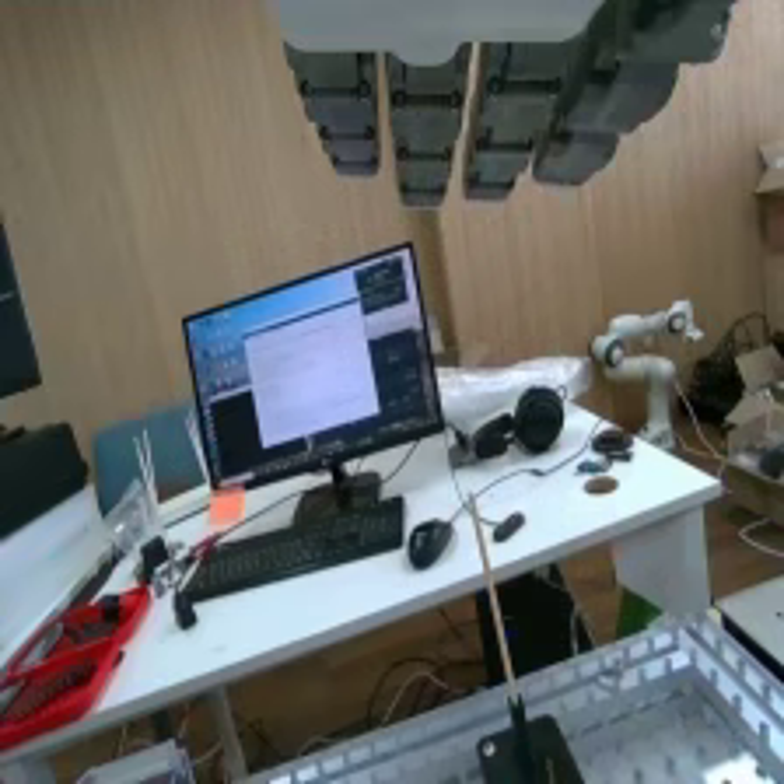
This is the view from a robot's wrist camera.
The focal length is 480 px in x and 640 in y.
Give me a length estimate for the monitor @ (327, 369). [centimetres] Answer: roughly 52.8 cm
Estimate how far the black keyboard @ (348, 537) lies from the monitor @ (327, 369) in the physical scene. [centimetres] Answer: roughly 29.6 cm
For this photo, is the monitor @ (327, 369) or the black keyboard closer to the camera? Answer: the black keyboard
